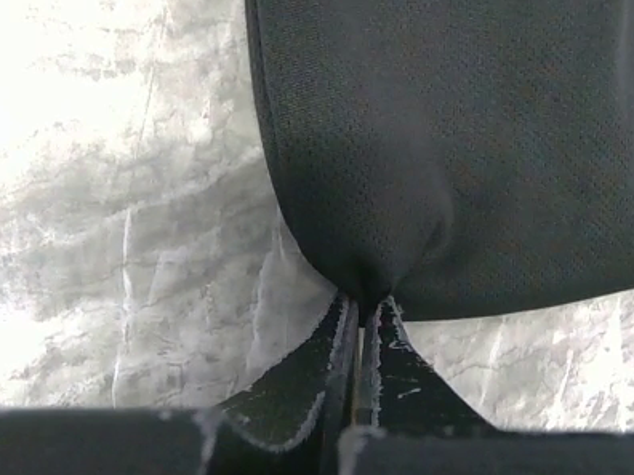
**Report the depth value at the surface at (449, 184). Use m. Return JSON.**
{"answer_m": 0.156}

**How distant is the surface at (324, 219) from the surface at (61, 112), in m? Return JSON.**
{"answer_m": 0.057}

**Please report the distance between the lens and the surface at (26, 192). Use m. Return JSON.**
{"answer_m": 0.126}

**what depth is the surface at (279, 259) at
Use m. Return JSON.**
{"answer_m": 0.146}

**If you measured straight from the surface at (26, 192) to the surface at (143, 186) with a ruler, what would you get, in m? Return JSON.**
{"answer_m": 0.021}

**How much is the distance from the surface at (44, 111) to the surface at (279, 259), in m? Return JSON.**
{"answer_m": 0.056}

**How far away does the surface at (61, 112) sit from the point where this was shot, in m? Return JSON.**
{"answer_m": 0.127}

